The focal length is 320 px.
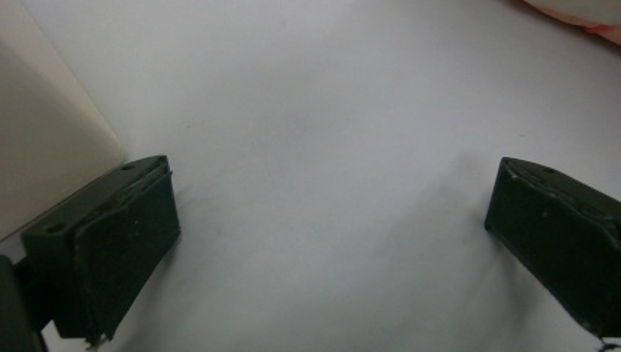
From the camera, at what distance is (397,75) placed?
12.1 centimetres

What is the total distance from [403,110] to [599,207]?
0.215 feet

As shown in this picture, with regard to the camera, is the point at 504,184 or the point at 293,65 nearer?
the point at 504,184

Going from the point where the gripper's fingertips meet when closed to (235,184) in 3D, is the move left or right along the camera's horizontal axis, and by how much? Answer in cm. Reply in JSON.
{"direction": "left", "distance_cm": 2.9}

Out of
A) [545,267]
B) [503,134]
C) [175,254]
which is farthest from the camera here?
[503,134]

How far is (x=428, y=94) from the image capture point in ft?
0.388

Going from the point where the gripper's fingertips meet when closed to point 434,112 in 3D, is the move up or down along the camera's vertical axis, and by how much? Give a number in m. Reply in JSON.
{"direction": "up", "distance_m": 0.019}

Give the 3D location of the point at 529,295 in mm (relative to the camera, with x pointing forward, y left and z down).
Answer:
(82, -57, 31)

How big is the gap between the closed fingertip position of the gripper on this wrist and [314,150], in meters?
0.005

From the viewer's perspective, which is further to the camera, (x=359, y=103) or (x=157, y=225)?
(x=359, y=103)

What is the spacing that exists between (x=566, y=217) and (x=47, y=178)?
0.124 m

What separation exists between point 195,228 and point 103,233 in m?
0.041

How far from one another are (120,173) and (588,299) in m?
0.099

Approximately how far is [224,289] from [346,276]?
0.034 meters

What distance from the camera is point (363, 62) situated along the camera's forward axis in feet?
0.404

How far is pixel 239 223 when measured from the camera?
0.096 m

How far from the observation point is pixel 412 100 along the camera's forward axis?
11.7 cm

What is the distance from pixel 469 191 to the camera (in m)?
0.103

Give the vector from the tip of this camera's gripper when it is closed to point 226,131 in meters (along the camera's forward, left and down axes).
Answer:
(0.001, 0.034, -0.011)

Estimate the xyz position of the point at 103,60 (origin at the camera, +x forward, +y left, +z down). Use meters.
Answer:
(0.119, 0.079, -0.044)

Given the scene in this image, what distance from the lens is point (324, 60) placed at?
12.3 centimetres

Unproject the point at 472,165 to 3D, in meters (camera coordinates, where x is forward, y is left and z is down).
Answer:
(0.107, -0.055, -0.004)

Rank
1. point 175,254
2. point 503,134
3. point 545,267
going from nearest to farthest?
point 545,267, point 175,254, point 503,134

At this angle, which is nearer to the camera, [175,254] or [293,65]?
[175,254]

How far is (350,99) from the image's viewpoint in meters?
0.116

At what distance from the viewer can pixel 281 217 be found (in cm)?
9.7
